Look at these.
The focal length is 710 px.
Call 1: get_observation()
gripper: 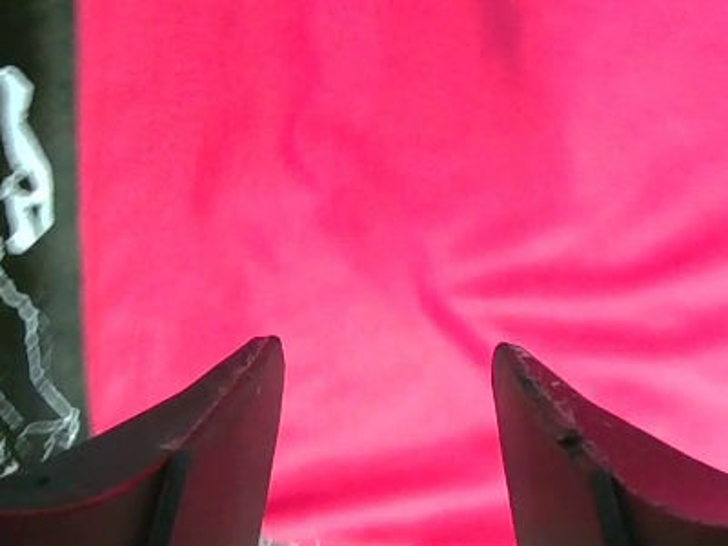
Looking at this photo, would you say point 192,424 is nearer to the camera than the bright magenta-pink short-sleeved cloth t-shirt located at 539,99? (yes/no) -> yes
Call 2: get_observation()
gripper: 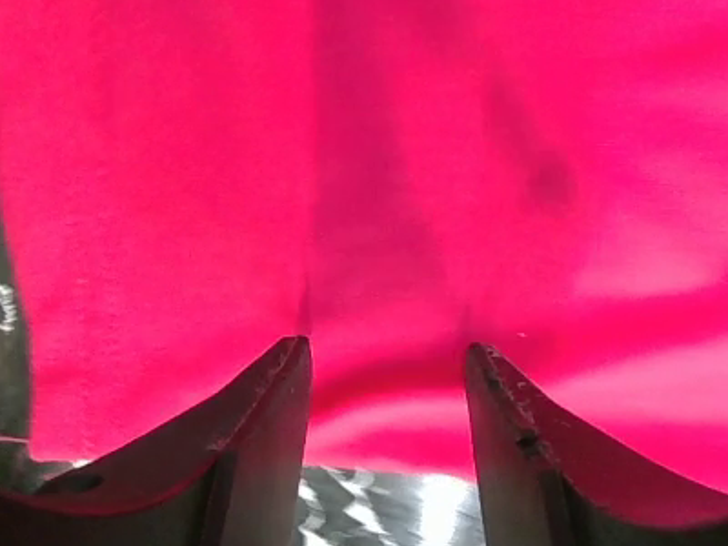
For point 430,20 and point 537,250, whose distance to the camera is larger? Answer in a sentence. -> Measured from the camera, the farther of point 430,20 and point 537,250 is point 537,250.
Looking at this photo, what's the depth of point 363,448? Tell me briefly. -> The distance between the lens and point 363,448 is 177 millimetres.
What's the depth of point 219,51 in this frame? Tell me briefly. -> The z-distance from the camera to point 219,51 is 125 millimetres.
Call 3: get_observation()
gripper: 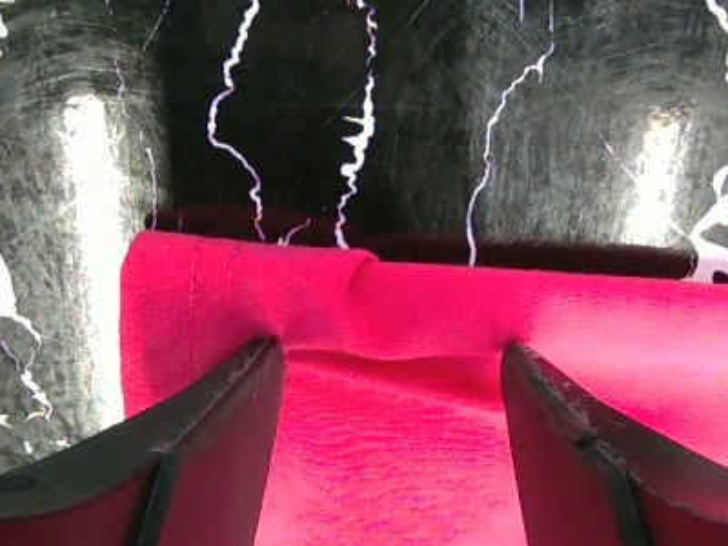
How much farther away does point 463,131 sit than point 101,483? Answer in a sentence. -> The distance from the camera to point 463,131 exceeds that to point 101,483 by 64 millimetres.
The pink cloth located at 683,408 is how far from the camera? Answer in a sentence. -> The camera depth at the pink cloth located at 683,408 is 162 millimetres.
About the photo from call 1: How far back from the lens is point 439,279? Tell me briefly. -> The z-distance from the camera to point 439,279 is 202 millimetres.
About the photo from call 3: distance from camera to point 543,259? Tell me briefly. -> The depth of point 543,259 is 153 millimetres.
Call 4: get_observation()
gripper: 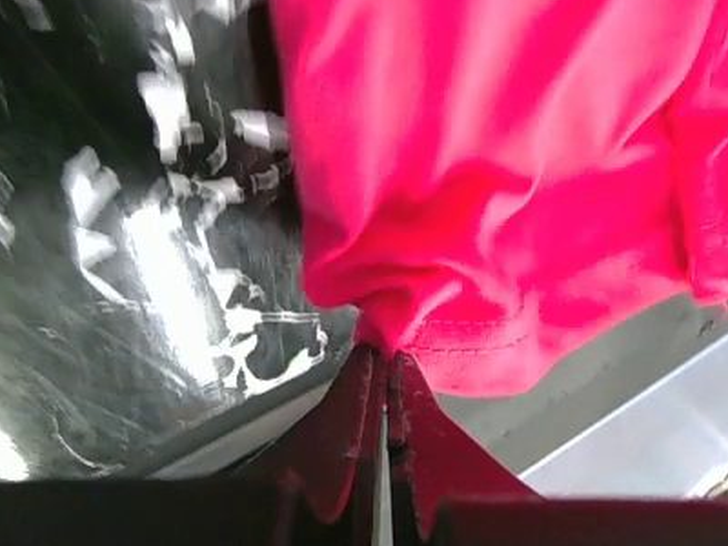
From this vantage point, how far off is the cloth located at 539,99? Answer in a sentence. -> The camera depth at the cloth located at 539,99 is 148 millimetres.
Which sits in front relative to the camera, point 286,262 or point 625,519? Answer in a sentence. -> When point 286,262 and point 625,519 are compared by distance to the camera, the closer is point 625,519.
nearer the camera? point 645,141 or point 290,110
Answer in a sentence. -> Comparing how far point 645,141 and point 290,110 are from the camera, the nearer is point 290,110.
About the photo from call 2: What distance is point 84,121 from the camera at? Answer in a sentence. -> From the look of it, point 84,121 is 135 millimetres from the camera.
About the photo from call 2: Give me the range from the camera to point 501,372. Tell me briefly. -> Point 501,372 lies at roughly 123 millimetres from the camera.
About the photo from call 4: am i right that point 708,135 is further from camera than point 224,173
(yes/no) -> yes
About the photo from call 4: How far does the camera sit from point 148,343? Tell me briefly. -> The camera depth at point 148,343 is 152 millimetres.
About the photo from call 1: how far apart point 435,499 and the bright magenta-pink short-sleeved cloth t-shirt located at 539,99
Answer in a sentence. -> The bright magenta-pink short-sleeved cloth t-shirt located at 539,99 lies at a distance from point 435,499 of about 134 millimetres.
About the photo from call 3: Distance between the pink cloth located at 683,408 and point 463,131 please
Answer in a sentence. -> Measured point to point, the pink cloth located at 683,408 and point 463,131 are 84 millimetres apart.
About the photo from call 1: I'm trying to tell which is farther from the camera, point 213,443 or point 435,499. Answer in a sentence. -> Out of point 213,443 and point 435,499, the one further from the camera is point 435,499.
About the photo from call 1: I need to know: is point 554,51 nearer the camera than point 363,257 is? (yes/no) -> yes
